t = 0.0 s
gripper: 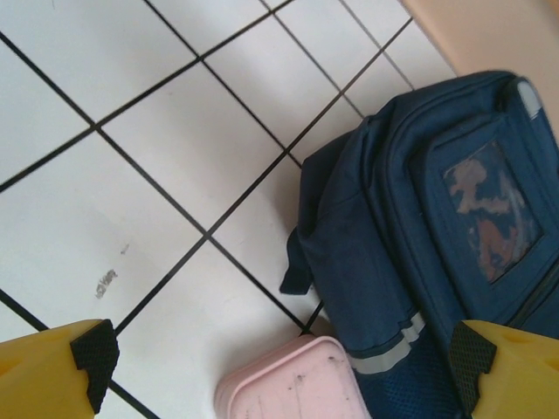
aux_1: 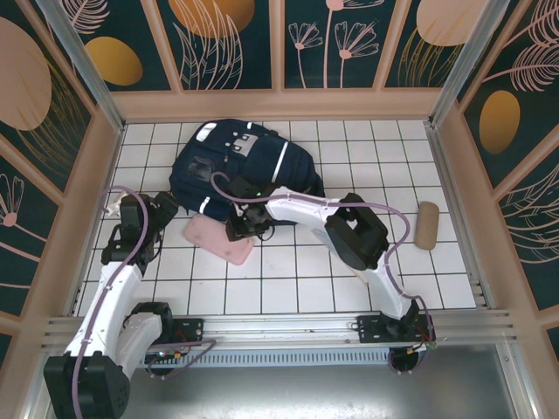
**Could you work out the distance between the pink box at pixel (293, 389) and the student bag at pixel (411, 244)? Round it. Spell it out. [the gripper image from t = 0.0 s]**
Five inches.

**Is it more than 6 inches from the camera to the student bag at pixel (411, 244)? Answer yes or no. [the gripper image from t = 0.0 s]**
Yes.

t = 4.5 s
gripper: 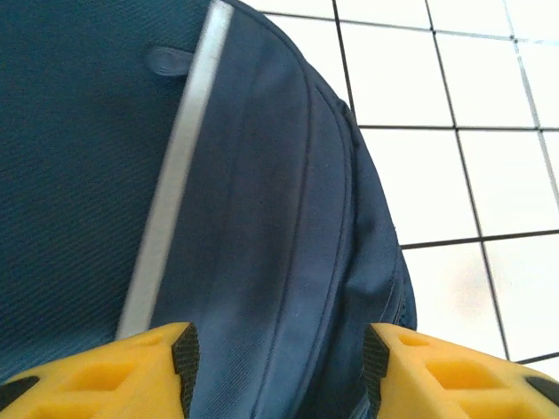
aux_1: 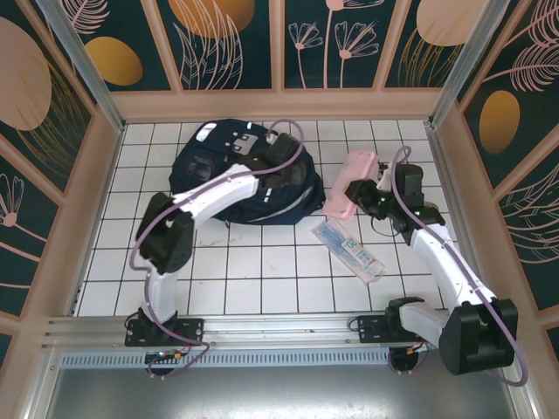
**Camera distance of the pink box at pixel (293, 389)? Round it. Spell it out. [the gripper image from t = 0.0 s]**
Nine inches.

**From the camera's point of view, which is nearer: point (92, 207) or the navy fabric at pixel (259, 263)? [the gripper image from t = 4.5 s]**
Point (92, 207).

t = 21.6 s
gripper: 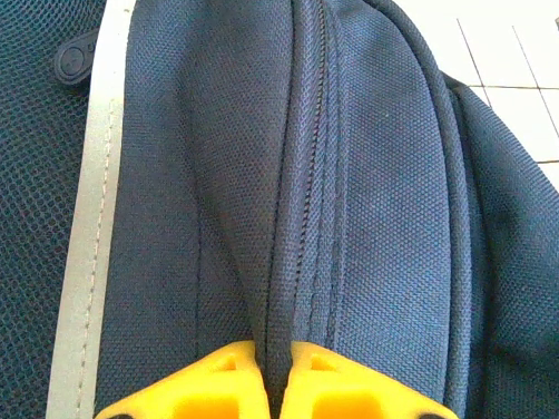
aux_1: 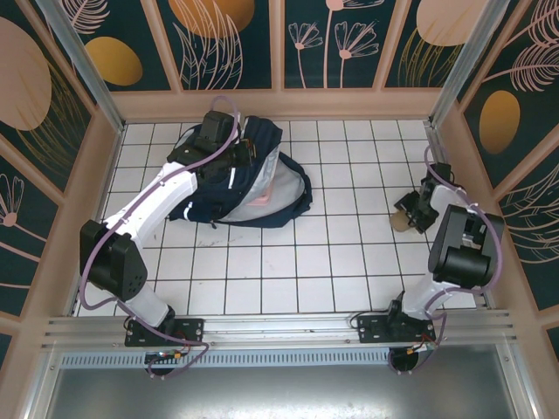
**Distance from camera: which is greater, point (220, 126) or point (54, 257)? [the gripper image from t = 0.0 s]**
Point (220, 126).

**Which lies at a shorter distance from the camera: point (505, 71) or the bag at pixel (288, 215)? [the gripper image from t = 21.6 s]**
The bag at pixel (288, 215).

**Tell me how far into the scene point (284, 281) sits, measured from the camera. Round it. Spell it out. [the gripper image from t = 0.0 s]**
Ten inches.

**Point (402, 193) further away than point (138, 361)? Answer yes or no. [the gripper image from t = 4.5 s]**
Yes.

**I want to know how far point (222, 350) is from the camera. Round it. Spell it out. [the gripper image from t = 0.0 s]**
Nine inches.

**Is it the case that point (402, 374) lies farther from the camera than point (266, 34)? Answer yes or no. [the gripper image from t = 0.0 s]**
No.

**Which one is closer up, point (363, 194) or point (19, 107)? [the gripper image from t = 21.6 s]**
Point (363, 194).

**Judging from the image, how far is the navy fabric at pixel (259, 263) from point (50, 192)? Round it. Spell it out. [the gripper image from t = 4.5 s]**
Three inches.

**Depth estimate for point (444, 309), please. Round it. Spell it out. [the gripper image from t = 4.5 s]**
Eleven inches.

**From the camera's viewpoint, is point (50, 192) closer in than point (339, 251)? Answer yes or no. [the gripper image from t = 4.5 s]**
Yes.

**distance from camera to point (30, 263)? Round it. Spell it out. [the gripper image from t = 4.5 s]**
Five inches.

